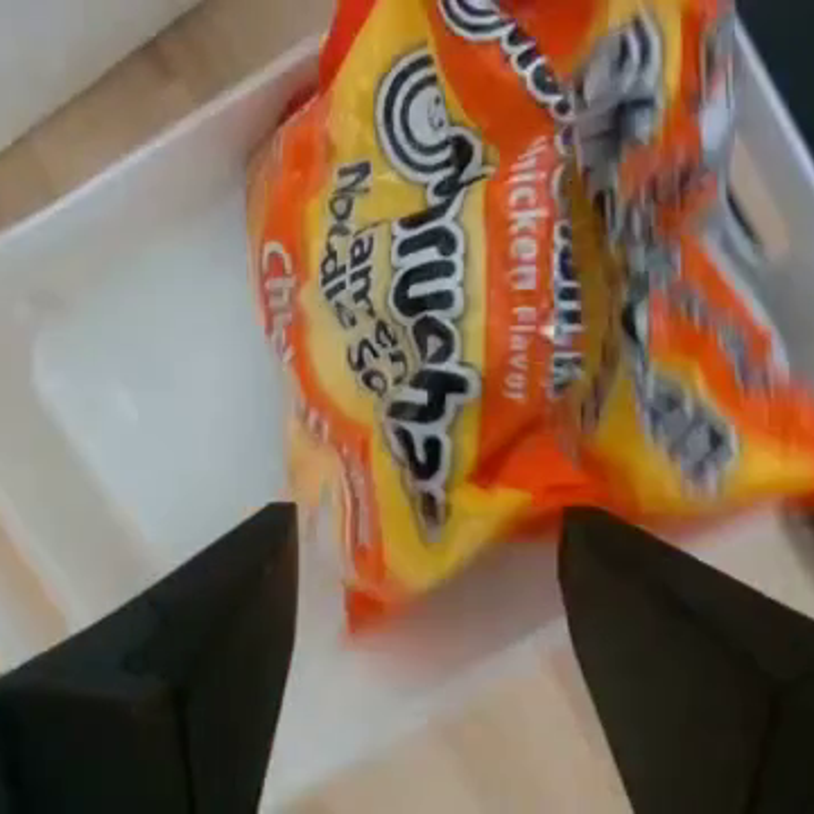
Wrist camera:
[request] What left/right and up/down correction puts the orange Maruchan packet located at (x=539, y=317) dead ahead of the jaws?
[reply] Translate 0.7 inches right and 1.1 inches up.
[request] Report the distance the orange Maruchan packet located at (x=539, y=317) lies ahead of the fingertips along the gripper's heading.
[reply] Still 0.8 inches.
